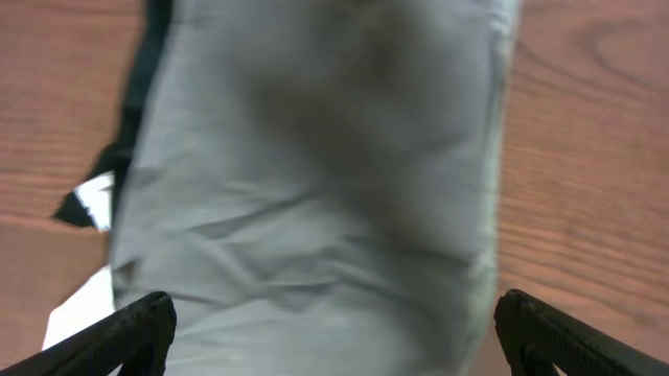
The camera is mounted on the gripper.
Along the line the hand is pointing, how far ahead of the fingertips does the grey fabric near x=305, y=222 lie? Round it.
12 centimetres.
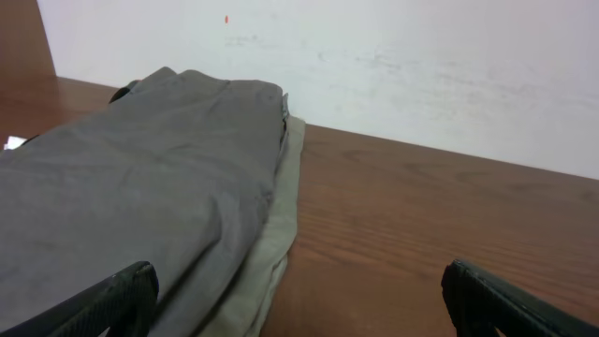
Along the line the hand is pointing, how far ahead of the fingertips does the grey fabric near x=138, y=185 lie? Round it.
15 centimetres.
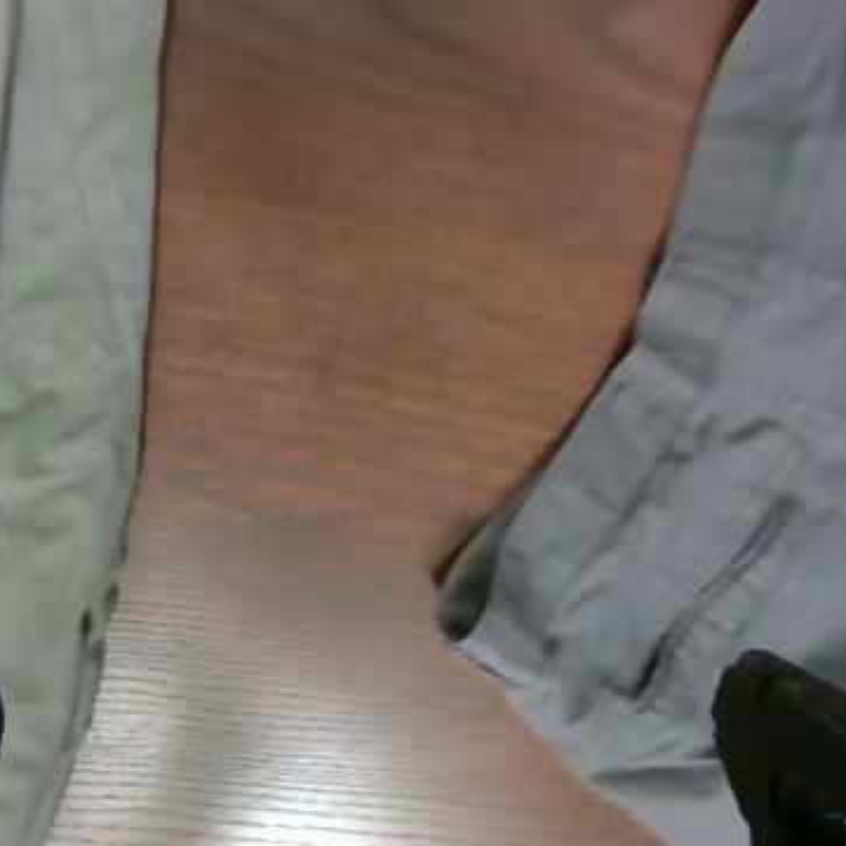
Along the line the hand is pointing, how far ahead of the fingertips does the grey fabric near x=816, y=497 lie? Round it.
25 centimetres.
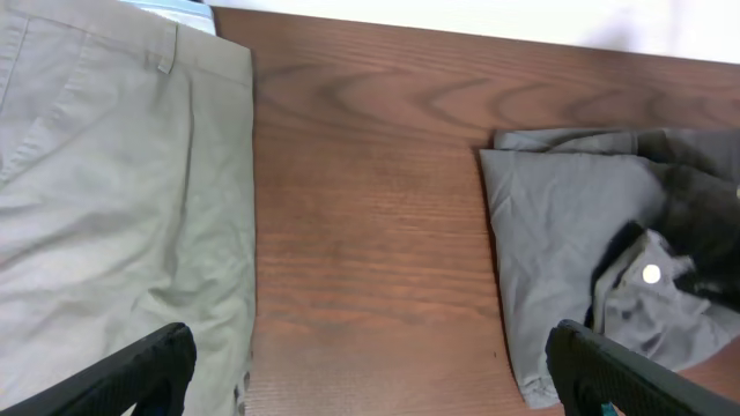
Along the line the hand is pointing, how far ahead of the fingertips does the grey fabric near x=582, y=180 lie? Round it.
32 centimetres.
